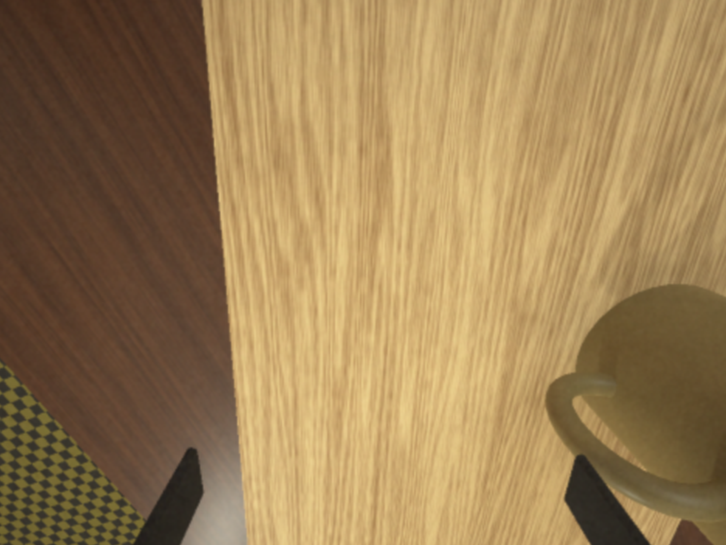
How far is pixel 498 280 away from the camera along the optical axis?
0.592 feet

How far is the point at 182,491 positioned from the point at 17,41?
17.1 centimetres

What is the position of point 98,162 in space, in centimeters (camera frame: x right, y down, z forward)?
(-10.8, -4.4, 16.2)

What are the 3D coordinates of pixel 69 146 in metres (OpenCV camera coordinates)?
(-0.119, -0.049, 0.160)

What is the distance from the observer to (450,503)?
220 millimetres

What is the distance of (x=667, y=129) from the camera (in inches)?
6.43

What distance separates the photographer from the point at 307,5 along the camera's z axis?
148mm

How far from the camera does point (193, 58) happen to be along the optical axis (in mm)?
153

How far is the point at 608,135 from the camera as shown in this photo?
16.3 centimetres

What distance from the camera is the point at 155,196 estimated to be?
167mm

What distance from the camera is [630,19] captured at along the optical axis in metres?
0.152

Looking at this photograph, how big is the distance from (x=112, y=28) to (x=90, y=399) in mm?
168

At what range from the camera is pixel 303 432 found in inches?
8.00

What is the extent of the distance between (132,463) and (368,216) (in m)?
0.187

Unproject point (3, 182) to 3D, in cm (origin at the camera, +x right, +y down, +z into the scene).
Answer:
(-14.9, -3.6, 16.4)
